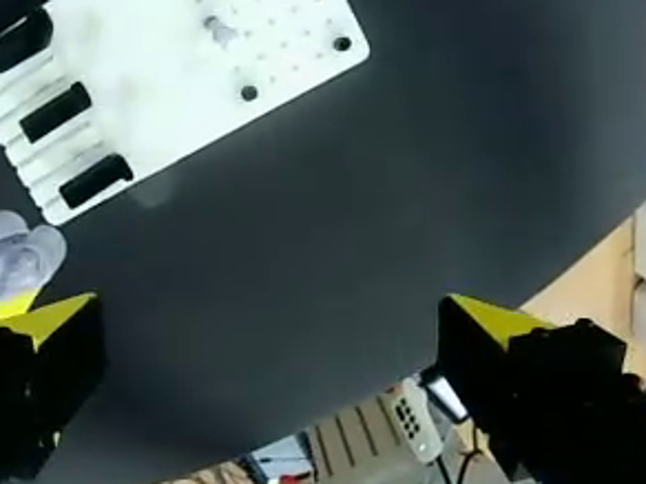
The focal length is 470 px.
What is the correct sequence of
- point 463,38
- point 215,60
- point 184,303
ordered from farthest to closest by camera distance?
point 184,303 → point 463,38 → point 215,60

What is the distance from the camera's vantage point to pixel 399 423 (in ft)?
2.163

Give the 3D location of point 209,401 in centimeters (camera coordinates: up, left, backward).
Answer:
(-16.9, 11.2, -45.7)

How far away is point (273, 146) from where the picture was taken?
1.184ft

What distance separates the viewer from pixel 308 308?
0.432 m

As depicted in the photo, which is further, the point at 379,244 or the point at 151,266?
the point at 379,244

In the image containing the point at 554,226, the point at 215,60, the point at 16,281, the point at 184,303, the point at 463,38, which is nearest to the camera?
the point at 16,281

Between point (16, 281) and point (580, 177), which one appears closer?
point (16, 281)

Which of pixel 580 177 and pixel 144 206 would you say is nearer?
pixel 144 206

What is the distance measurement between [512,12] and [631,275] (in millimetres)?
1706

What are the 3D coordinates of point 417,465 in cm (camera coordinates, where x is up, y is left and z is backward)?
(-32.4, -13.4, -60.4)

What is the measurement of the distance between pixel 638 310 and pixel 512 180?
1642 millimetres

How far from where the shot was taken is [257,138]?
1.166 feet

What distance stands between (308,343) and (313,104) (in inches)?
8.96

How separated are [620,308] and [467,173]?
5.629 feet

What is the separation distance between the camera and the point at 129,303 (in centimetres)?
39.3

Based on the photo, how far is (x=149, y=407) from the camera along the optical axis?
44.7 centimetres

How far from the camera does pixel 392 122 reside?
1.226ft

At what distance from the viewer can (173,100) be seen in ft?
1.061

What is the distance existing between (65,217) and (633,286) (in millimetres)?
1996

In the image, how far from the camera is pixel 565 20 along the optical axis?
1.211 feet

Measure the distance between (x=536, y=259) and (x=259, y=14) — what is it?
0.374 metres

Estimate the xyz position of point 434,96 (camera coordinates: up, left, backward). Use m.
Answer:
(0.119, -0.095, -0.372)
